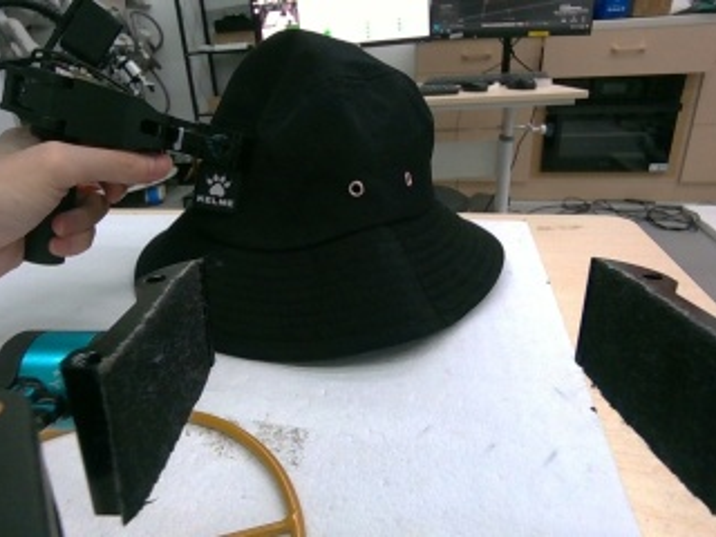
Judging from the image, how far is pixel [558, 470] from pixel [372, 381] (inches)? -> The distance is about 3.6 inches.
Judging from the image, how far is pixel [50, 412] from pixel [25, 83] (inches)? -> The distance is about 9.1 inches.
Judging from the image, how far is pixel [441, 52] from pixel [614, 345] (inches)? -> The distance is about 102.0 inches.
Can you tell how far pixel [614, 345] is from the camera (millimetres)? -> Depth: 92 millimetres.
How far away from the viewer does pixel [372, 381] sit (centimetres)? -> I'd estimate 24.4 centimetres.
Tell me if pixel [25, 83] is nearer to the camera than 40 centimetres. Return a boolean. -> true
